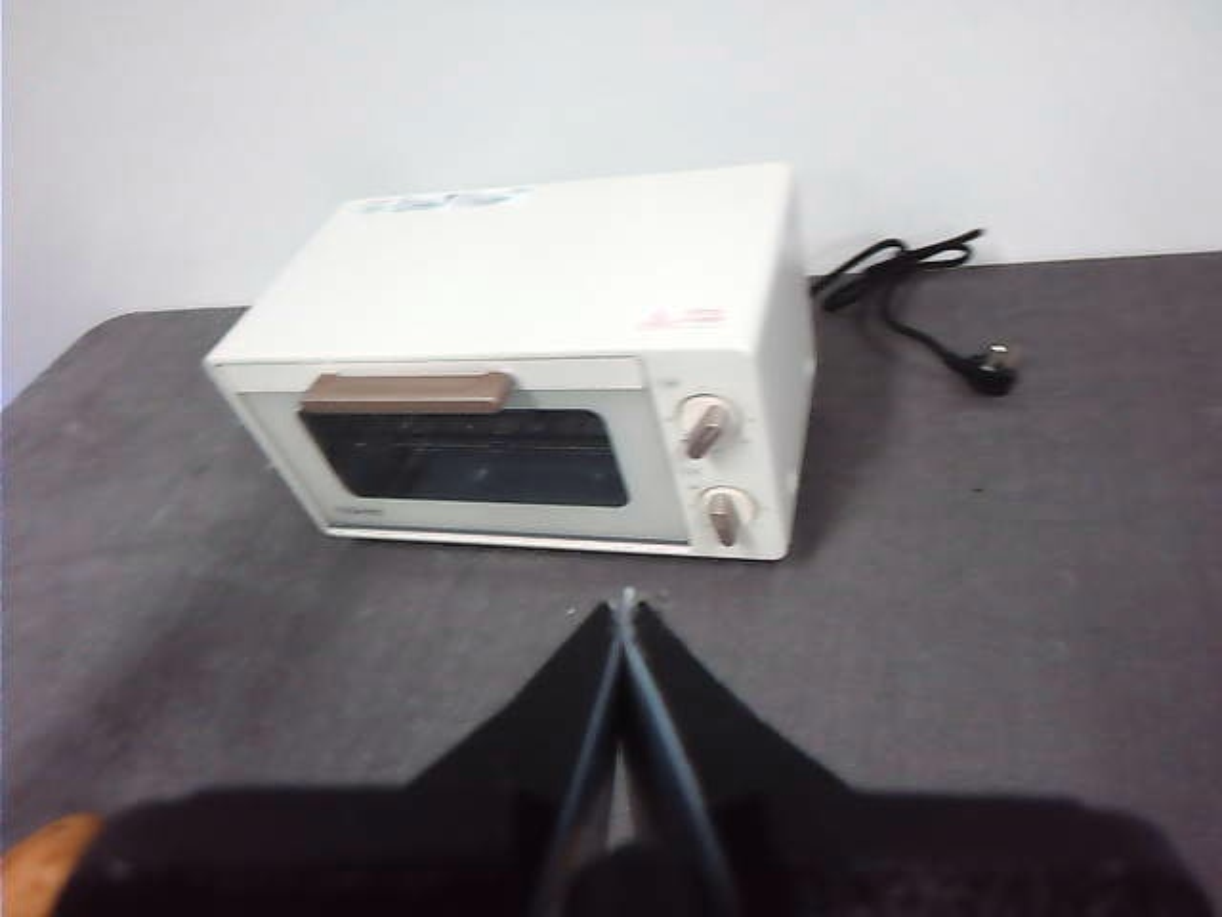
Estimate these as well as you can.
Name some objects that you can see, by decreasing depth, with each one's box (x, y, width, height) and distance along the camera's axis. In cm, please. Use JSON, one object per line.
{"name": "black power cord", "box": [810, 229, 208, 166], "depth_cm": 65.8}
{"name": "white toaster oven", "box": [204, 164, 611, 396], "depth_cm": 47.3}

